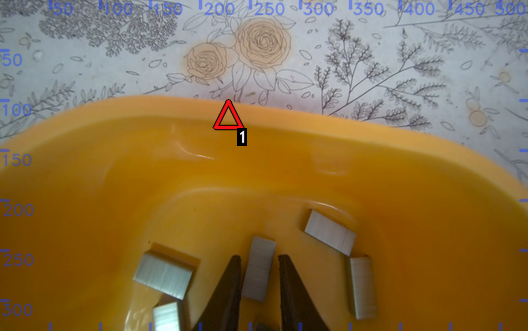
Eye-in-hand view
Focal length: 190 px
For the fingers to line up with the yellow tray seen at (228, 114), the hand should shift 0.007 m left.
